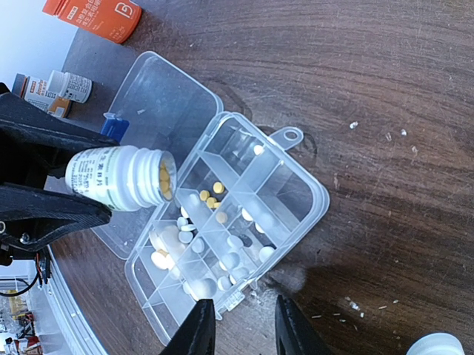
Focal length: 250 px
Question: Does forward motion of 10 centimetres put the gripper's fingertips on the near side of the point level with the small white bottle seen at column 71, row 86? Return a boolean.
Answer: true

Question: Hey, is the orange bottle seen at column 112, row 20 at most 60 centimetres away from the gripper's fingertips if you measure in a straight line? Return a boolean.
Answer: true

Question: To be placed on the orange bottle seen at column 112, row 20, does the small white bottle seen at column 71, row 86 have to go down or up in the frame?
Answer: up

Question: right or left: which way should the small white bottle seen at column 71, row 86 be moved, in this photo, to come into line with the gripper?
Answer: right

